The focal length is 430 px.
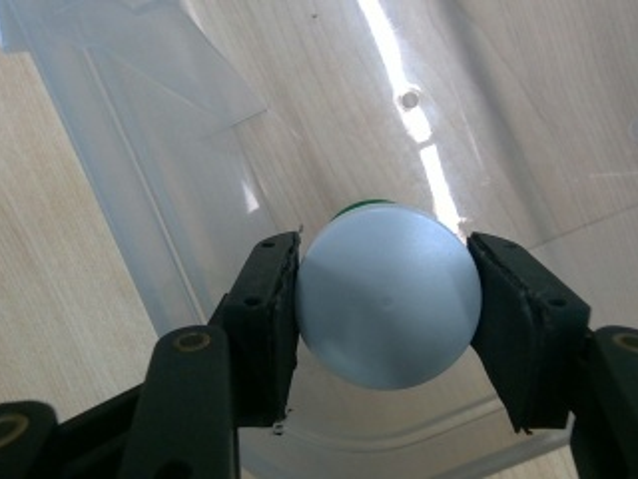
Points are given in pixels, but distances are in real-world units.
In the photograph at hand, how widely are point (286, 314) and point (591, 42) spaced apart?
0.16m

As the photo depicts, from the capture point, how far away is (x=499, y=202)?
168 millimetres

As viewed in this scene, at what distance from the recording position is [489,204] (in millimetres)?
168

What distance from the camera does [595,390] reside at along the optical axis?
61 millimetres

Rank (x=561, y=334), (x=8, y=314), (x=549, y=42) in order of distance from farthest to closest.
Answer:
1. (x=8, y=314)
2. (x=549, y=42)
3. (x=561, y=334)

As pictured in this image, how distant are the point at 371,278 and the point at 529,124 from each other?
0.12m

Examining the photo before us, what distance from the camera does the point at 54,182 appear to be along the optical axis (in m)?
0.18

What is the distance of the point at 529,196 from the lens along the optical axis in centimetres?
16.7

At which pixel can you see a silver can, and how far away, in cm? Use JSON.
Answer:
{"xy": [387, 294], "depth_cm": 8.3}

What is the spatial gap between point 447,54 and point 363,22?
35 millimetres

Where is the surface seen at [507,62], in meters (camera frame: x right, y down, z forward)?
(0.073, -0.069, 0.163)

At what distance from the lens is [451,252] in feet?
0.28

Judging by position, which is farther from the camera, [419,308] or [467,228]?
[467,228]

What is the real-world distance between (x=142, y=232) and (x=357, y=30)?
4.62 inches

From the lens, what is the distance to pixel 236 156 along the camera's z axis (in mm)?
175

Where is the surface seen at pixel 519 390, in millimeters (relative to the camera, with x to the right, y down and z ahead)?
(35, 26, 73)

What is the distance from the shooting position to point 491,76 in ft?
0.54

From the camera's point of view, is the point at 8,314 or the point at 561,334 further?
the point at 8,314
